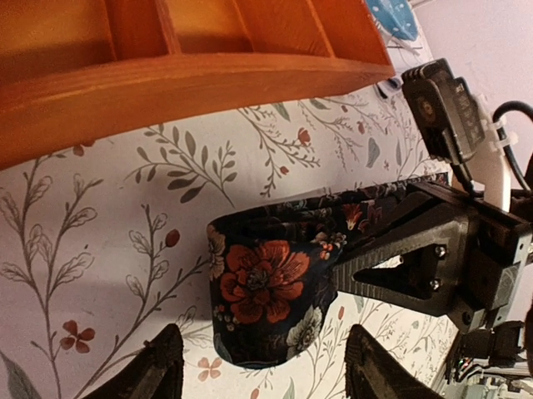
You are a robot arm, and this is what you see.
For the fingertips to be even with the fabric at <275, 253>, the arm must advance 11 mm.
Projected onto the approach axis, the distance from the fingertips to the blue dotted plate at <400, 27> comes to 300 mm.
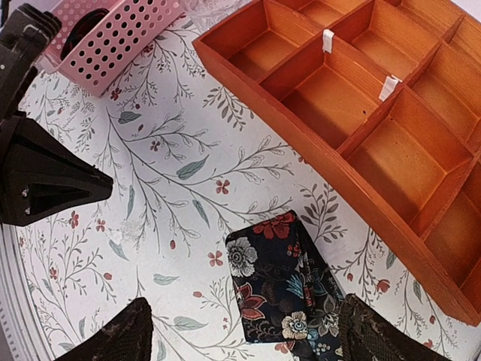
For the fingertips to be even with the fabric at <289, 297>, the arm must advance 40 mm.
